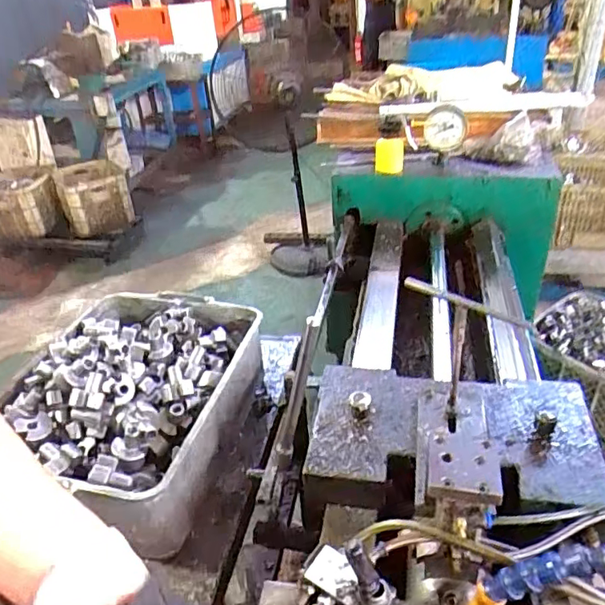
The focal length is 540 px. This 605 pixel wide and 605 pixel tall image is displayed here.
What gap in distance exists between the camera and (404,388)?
28.39 inches

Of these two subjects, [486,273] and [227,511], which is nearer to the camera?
[227,511]

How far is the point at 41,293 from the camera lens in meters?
2.488

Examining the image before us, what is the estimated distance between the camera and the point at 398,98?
152.9 cm

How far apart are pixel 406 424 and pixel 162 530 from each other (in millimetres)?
320

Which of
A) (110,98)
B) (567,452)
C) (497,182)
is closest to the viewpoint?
(567,452)

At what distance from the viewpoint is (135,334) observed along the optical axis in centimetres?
84.2

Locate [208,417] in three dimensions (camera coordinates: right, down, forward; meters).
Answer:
(-0.122, 0.148, 0.701)

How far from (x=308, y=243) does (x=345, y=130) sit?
4.276ft

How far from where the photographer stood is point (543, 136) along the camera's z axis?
1285 millimetres

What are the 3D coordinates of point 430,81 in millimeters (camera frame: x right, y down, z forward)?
(371, -643, 1576)

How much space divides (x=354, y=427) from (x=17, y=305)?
2282 mm

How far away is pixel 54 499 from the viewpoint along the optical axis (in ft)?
1.094

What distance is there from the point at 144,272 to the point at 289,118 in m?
1.091

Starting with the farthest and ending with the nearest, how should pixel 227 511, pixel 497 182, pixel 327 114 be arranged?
pixel 327 114, pixel 497 182, pixel 227 511

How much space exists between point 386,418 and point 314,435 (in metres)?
0.094

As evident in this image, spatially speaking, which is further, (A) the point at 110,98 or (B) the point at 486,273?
(A) the point at 110,98

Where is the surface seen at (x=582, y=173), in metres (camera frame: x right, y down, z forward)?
(1.256, -0.580, 2.434)

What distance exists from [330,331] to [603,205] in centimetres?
144.8

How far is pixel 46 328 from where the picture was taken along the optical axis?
2.512 metres

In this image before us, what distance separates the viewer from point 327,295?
3.343 feet

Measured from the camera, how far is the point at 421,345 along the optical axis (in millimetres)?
1021

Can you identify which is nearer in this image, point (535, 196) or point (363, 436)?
point (363, 436)
